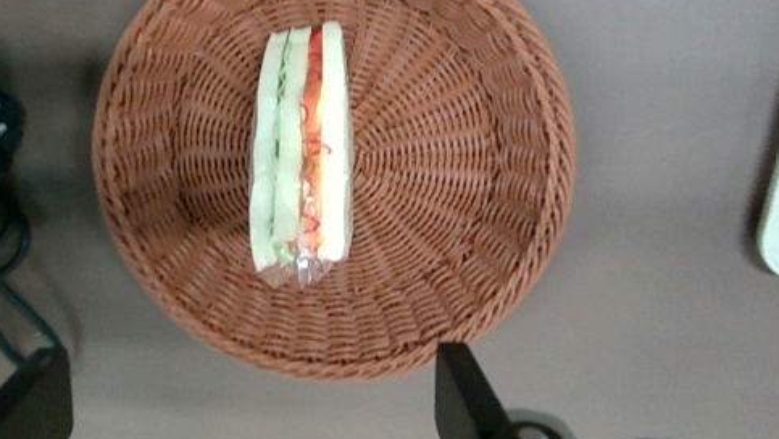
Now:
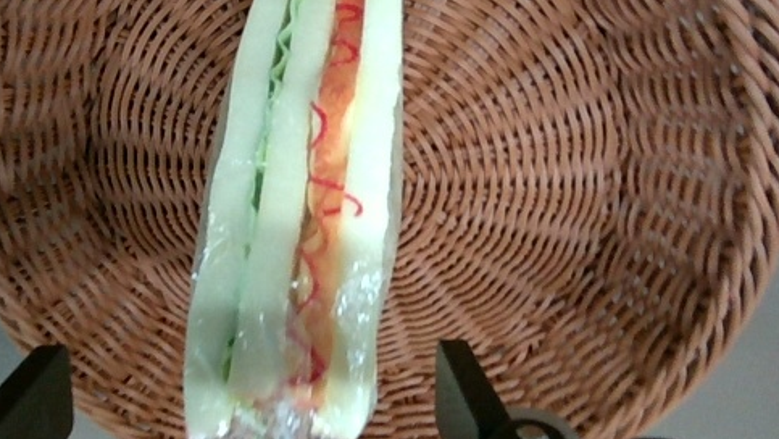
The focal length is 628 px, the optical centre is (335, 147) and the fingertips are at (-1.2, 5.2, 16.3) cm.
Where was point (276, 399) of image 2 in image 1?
[297, 241]
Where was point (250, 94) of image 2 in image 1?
[267, 105]
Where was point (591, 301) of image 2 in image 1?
[493, 216]
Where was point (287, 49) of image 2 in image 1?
[284, 79]
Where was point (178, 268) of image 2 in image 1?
[234, 234]
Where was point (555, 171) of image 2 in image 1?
[453, 136]
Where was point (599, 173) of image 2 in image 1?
[480, 135]
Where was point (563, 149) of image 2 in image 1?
[455, 122]
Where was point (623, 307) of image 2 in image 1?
[509, 214]
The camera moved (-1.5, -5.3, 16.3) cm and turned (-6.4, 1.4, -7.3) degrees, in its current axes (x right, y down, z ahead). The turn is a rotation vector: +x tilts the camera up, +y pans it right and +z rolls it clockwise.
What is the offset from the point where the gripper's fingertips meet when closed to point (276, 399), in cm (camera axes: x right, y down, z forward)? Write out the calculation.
Same point in image 1: (297, 241)
Lens distortion: small
With the camera's turn undone = (297, 241) rotated by (6.4, -1.4, 7.3) degrees = (275, 164)
Disparity in y = 164 − 399 = -235 px
Pixels from centre = 164 − 147 = 17 px
Depth = (focal length × move down − pixels from centre × move ahead) / disparity = (628 × (-5.3) − 17 × 16.3) / (-235) = (-3328.4 − 277.1) / (-235) = -3605.5 / (-235) = 15.3 cm
Right of the camera = (x − centre x) × depth / focal length = (276 − 335) × 15.3 / 628 = -1.4 cm
Down from the camera = (y − centre y) × depth / focal length = (399 − 147) × 15.3 / 628 = 6.1 cm
From the fingertips = (right, down, depth) − fingertips = (-1.4, 6.1, 15.3) − (-1.2, 5.2, 16.3) = (-0.2, 0.9, -1.0) cm
If I closed now, would that point be between the fingertips? yes
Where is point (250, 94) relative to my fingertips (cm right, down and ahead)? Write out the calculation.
Same point in image 1: (267, 105)
Lens distortion: small
With the camera's turn undone = (267, 105) rotated by (6.4, -1.4, 7.3) degrees = (261, 24)
Disparity in y = 24 − 94 = -70 px
Pixels from centre = 24 − 147 = -123 px
Depth = (focal length × move down − pixels from centre × move ahead) / disparity = (628 × (-5.3) − (-123) × 16.3) / (-70) = (-3328.4 − (-2004.9)) / (-70) = -1323.5 / (-70) = 18.9 cm
Right of the camera = (x − centre x) × depth / focal length = (250 − 335) × 18.9 / 628 = -2.6 cm
Down from the camera = (y − centre y) × depth / focal length = (94 − 147) × 18.9 / 628 = -1.6 cm
From the fingertips = (right, down, depth) − fingertips = (-2.6, -1.6, 18.9) − (-1.2, 5.2, 16.3) = (-1.4, -6.8, 2.6) cm
If I closed now, would that point be between the fingertips? no
